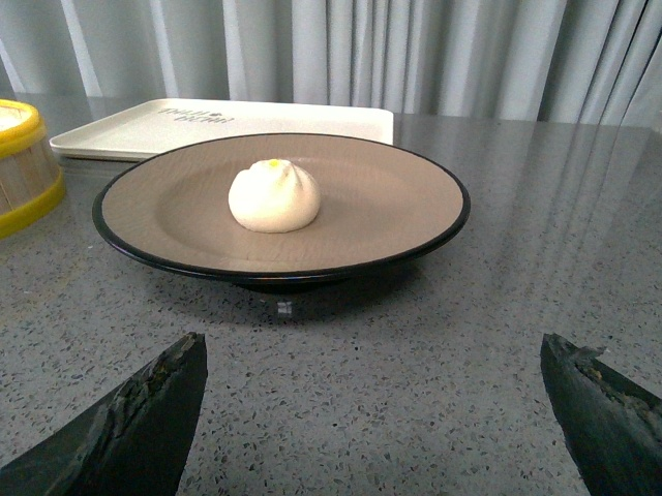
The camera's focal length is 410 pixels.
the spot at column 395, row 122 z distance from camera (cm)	63.6
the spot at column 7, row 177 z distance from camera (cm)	29.2
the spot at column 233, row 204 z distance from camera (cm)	25.8
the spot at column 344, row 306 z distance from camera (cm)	23.5
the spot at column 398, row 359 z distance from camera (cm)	20.0
